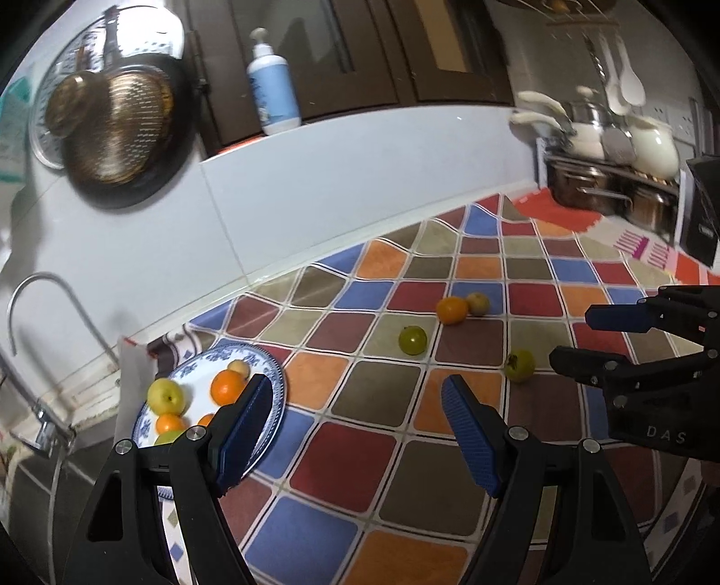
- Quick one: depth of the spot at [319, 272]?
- 402 mm
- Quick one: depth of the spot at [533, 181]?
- 560 mm
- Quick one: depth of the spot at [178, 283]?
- 351 mm
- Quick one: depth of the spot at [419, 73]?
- 400 mm
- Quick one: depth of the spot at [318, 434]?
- 216 mm
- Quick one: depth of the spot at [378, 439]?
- 200 mm
